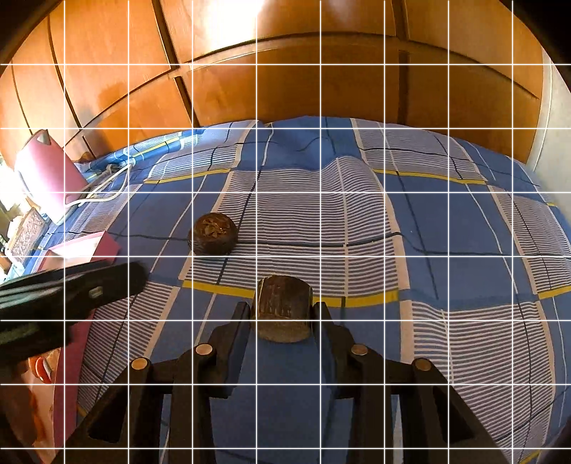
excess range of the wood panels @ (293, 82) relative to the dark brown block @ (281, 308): 0.176 m
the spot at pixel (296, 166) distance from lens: 0.237 m
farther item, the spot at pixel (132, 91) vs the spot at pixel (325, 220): the spot at pixel (132, 91)
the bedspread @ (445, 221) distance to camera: 0.159 m
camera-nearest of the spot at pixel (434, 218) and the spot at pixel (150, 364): the spot at pixel (150, 364)
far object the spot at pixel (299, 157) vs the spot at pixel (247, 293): the spot at pixel (299, 157)
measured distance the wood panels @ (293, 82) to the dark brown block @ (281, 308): 0.346 m
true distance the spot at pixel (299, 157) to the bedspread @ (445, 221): 0.177 m
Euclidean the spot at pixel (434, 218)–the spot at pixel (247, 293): 0.174 m
